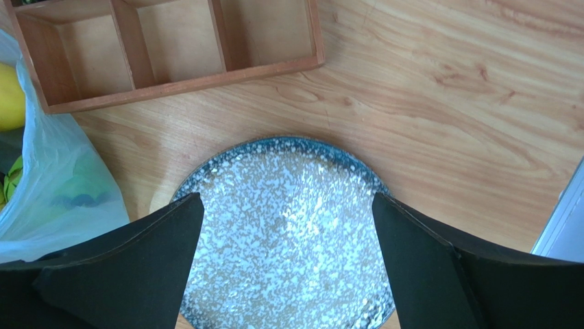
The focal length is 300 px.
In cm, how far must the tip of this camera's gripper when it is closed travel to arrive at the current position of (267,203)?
17.9

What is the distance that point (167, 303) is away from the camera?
10.7 cm

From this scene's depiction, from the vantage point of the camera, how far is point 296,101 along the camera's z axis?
0.310 metres

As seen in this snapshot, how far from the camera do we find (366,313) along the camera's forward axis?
34.8 cm

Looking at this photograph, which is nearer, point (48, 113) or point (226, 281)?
point (48, 113)

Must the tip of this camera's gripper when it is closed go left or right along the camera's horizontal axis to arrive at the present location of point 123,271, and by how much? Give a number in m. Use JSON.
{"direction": "left", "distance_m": 0.044}

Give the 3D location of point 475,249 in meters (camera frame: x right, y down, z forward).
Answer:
(0.048, 0.022, 0.075)

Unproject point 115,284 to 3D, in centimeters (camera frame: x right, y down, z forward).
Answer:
(-4.5, 3.2, 7.6)

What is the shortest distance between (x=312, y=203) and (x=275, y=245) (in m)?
0.065

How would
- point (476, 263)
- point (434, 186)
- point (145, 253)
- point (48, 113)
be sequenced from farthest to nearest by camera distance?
1. point (434, 186)
2. point (48, 113)
3. point (145, 253)
4. point (476, 263)

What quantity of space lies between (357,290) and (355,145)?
171 millimetres

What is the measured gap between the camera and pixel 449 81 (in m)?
0.302

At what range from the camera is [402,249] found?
0.109 metres

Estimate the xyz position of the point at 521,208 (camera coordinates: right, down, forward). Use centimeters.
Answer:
(26.2, 5.1, 32.9)

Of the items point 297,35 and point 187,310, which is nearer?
point 297,35

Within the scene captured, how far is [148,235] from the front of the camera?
9.2cm

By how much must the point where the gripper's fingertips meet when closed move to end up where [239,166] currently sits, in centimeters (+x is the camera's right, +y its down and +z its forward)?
(-5.1, -1.3, 16.1)

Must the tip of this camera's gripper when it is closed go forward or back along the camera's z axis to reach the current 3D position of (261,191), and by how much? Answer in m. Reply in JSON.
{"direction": "forward", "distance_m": 0.172}

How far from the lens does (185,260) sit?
126mm

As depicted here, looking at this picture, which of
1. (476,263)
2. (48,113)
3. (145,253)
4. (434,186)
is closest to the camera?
(476,263)

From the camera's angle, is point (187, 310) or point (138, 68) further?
point (187, 310)

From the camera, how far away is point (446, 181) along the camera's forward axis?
32.4 cm

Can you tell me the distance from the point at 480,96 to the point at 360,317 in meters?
0.280

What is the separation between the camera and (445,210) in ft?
1.087

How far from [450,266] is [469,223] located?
12.10 inches

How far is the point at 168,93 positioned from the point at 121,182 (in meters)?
0.129

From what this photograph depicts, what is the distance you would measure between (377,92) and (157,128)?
238 millimetres
